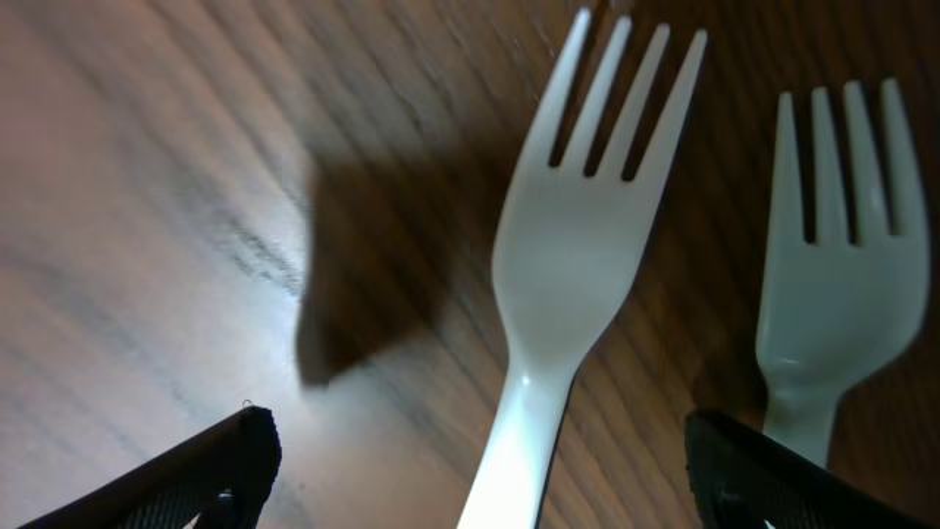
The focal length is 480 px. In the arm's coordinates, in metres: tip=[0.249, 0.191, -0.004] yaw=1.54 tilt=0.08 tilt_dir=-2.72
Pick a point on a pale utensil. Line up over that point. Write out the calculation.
Pale utensil: at (576, 221)
Spot straight below the gripper: (470, 402)
Error right in the picture ≈ 0.019 m
Error up in the picture ≈ 0.043 m
Picture right, in the arm's axes = (cos(yaw), sin(yaw)) = (cos(1.54), sin(1.54)) = (0.031, 1.000)
Picture up, in the arm's axes = (-sin(yaw), cos(yaw)) = (-1.000, 0.031)
Move = error right × picture right + error up × picture up = 0.019 × (0.031, 1.000) + 0.043 × (-1.000, 0.031) = (-0.042, 0.020) m
Goal = tip + move = (0.249, 0.191) + (-0.042, 0.020) = (0.207, 0.211) m
Distance to move = √((-0.042)² + 0.020²) = 0.047 m
Lined up to begin with (within 0.02 m)? 0.047 ≥ 0.02, so no
